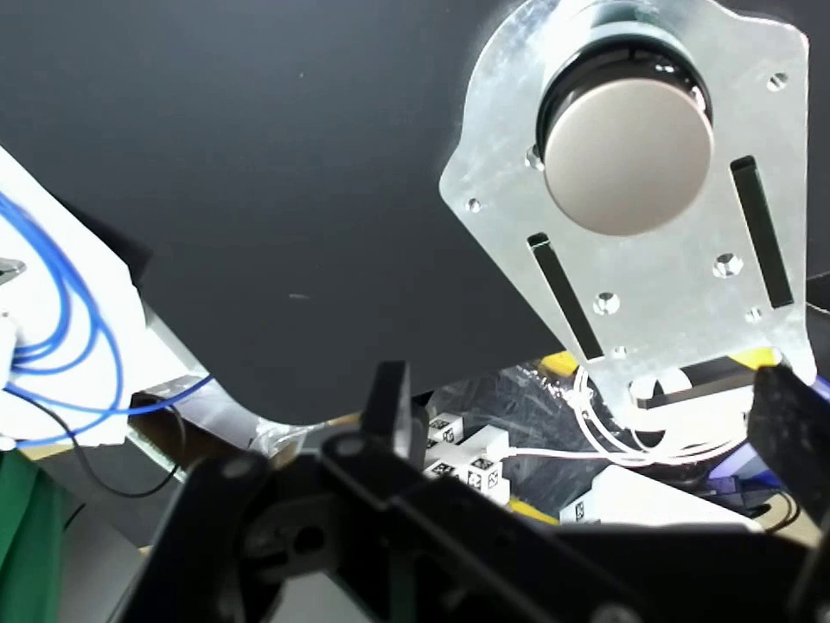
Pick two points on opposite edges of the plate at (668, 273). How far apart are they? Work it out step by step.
True size ≈ 18.6 cm
Edge pixels: (449, 207), (806, 199)
Size in pixels = √((806 − 449)² + (207 − 199)²) = 357 px
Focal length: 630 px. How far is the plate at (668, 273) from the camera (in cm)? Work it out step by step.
Distance = focal length × true size / size in pixels = 630 × 18.6 / 357 = 32.8 cm
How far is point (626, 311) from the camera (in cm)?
37.7
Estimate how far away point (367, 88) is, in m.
0.35
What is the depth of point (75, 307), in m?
0.50
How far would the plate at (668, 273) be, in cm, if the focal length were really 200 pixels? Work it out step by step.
Distance = focal length × true size / size in pixels = 200 × 18.6 / 357 = 10.4 cm
